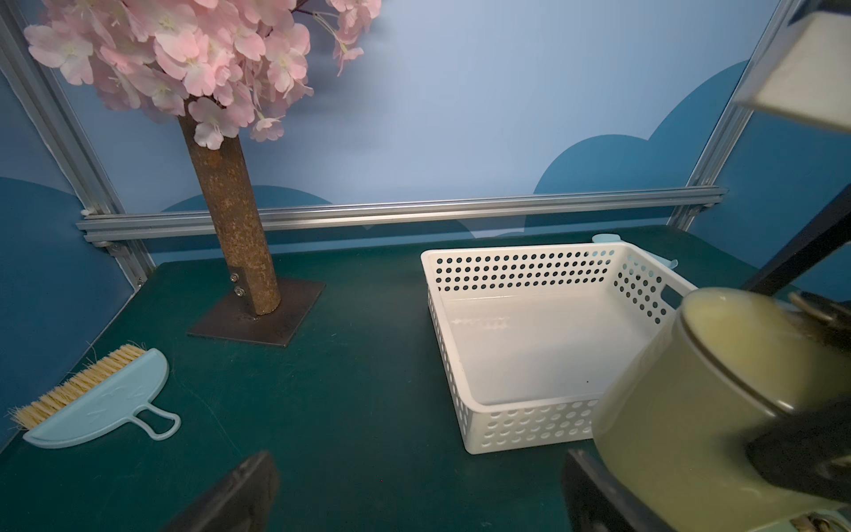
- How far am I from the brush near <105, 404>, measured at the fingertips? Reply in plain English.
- I estimate 39.4 centimeters.
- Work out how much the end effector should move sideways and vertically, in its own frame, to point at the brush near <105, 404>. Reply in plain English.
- In the gripper's own frame, pointing the fingers straight at the brush near <105, 404> calls for a shift of 32.6 centimeters to the left and 15.0 centimeters down.
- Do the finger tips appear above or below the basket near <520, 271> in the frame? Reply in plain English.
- The finger tips appear below the basket near <520, 271> in the frame.
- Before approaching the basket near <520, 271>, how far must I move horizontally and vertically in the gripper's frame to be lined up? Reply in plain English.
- Shift 15.5 centimeters to the right and 9.9 centimeters down.
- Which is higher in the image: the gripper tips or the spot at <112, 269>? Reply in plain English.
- The spot at <112, 269> is higher in the image.
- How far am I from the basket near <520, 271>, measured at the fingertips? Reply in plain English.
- I estimate 40.4 centimeters.
